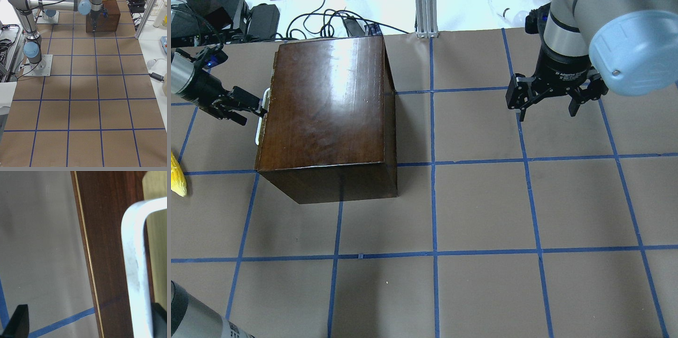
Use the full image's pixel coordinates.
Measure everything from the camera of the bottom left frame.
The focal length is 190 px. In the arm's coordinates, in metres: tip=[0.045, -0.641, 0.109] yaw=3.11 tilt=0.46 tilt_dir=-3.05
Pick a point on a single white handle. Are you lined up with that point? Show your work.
Single white handle: at (136, 263)
Where the gripper would land: (44, 277)
Gap right in the picture ≈ 0.017 m
Gap up in the picture ≈ 0.043 m
Picture right, in the arm's axes = (cos(yaw), sin(yaw)) = (cos(3.11), sin(3.11)) = (-1.000, 0.032)
Picture up, in the arm's axes = (-sin(yaw), cos(yaw)) = (-0.032, -1.000)
Move = gap right * picture right + gap up * picture up = 0.017 * (-1.000, 0.032) + 0.043 * (-0.032, -1.000) = (-0.018, -0.042) m
Target = tip + move = (0.045, -0.641) + (-0.018, -0.042) = (0.027, -0.683) m
Length of the move = sqrt((-0.018)^2 + (-0.042)^2) = 0.046 m
Lined up (within 0.02 m)? 0.046 >= 0.02, so no
